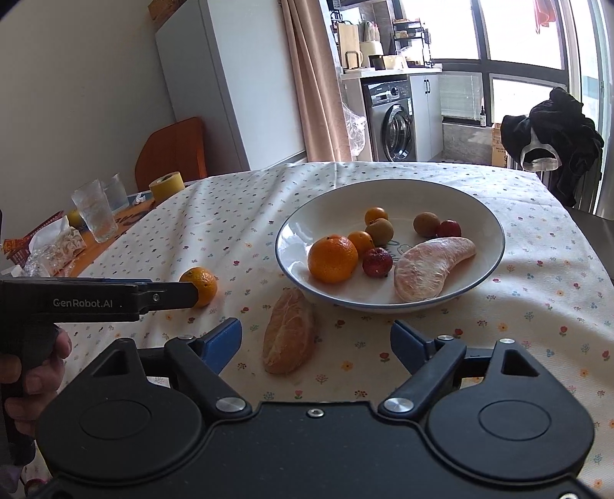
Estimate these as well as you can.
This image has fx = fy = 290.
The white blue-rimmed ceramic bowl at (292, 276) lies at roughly 8 in from the camera.
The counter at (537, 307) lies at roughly 7 in from the camera.
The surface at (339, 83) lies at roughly 47 in from the camera.
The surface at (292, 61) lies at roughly 42 in from the camera.
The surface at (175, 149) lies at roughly 43 in from the camera.
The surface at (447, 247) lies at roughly 9 in from the camera.
